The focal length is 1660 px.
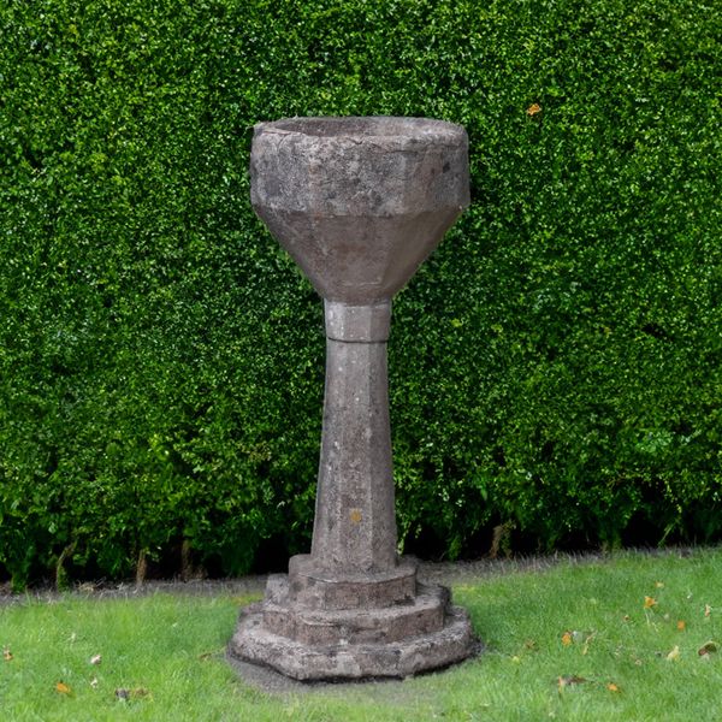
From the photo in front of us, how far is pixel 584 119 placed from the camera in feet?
24.1

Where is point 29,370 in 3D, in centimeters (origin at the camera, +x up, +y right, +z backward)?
(-4, -146, -732)

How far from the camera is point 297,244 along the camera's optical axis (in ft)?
20.5

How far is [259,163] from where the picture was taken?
619cm

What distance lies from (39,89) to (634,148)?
2.63m

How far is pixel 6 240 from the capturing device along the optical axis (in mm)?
7191

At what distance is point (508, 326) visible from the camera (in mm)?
7480

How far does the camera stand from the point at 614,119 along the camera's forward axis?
7379 millimetres

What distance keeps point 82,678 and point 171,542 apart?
1553 mm

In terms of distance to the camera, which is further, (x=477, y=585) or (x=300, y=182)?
(x=477, y=585)

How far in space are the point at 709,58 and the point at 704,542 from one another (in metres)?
2.33

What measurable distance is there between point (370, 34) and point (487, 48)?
0.52 m

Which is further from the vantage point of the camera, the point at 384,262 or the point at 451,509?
the point at 451,509

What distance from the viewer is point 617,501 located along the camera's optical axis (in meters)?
7.82

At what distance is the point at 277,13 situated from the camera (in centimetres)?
715

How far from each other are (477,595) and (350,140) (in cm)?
234

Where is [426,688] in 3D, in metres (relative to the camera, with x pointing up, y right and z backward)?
(-1.22, 0.24, -6.20)

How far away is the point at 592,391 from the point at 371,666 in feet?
6.40

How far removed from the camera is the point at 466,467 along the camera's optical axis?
763cm

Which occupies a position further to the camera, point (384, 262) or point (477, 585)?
point (477, 585)

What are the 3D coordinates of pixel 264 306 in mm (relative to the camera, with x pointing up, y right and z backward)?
(242, -428, -7324)
